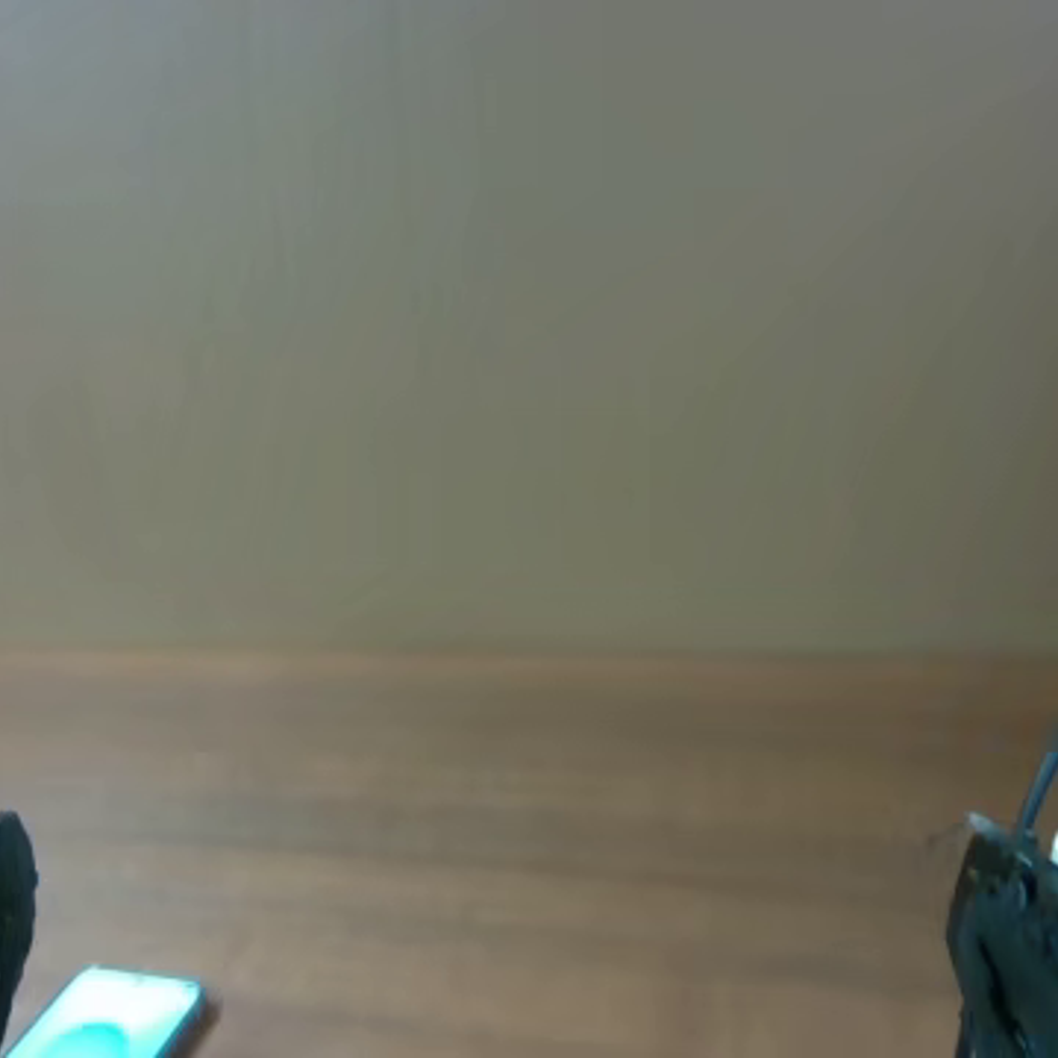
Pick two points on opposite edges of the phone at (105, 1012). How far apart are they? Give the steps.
Real size ~ 7.1 cm
Opposite edges: (45, 1012), (210, 1012)
Apparent size = 210 - 45 = 165 px
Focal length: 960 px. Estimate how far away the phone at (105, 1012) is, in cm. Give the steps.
Distance = focal length * real size / apparent size = 960 * 7.1 / 165 = 41.3 cm
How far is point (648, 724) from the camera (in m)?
0.589
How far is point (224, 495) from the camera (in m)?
0.713
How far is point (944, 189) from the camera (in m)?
0.531
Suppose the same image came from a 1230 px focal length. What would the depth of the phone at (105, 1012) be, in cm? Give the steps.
Distance = focal length * real size / apparent size = 1230 * 7.1 / 165 = 52.9 cm
